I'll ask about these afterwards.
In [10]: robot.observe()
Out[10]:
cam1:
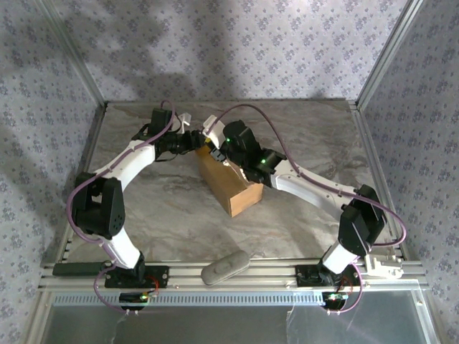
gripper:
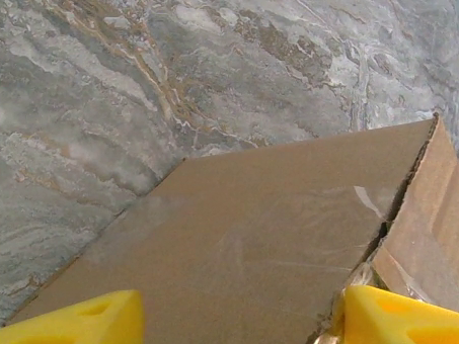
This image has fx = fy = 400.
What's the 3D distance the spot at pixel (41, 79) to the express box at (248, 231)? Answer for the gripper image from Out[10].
I'd say 5.8 inches.
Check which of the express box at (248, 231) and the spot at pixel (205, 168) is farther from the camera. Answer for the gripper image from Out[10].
The spot at pixel (205, 168).
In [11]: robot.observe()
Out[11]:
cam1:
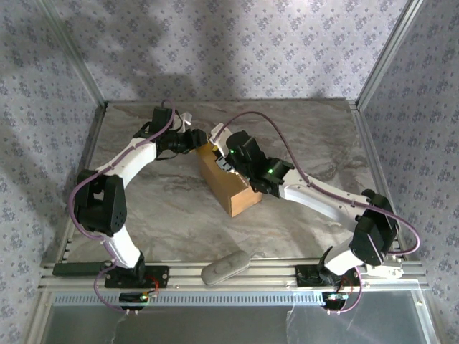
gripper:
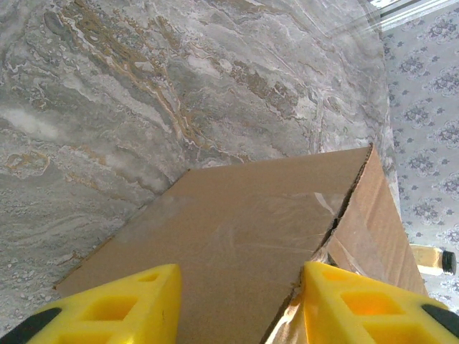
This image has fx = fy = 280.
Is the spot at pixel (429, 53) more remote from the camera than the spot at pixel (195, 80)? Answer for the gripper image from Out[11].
Yes
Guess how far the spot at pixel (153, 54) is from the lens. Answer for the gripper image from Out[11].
That's 9.4 inches.
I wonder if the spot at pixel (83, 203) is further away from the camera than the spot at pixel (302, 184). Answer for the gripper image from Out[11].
Yes
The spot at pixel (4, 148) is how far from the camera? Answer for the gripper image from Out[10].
I'd estimate 7.7 inches.
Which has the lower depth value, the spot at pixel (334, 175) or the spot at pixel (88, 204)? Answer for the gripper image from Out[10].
That's the spot at pixel (334, 175).
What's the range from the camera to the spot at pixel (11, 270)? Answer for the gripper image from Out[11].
6.6 inches, roughly.
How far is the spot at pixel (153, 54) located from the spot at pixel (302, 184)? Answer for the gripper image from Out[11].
About 7.1 inches.
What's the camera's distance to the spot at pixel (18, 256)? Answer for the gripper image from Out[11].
Depth: 6.7 inches.
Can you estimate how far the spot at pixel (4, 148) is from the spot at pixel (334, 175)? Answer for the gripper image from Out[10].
Straight line: 6.3 inches.
